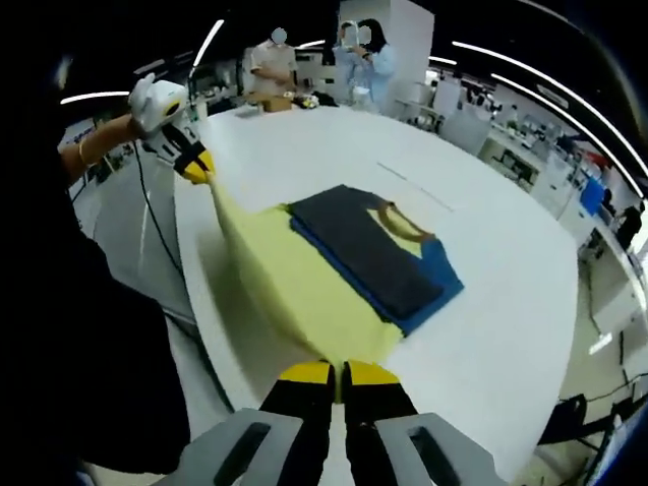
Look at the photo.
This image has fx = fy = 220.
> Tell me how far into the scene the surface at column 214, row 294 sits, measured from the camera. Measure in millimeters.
Maybe 293 mm.
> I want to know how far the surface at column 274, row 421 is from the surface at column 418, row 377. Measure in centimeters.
The distance is about 23.5 cm.
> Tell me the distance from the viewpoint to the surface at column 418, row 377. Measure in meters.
0.210 m from the camera.
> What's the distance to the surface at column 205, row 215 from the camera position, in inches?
Maybe 16.9 in.
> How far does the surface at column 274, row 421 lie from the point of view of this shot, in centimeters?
It's 4.9 cm away.
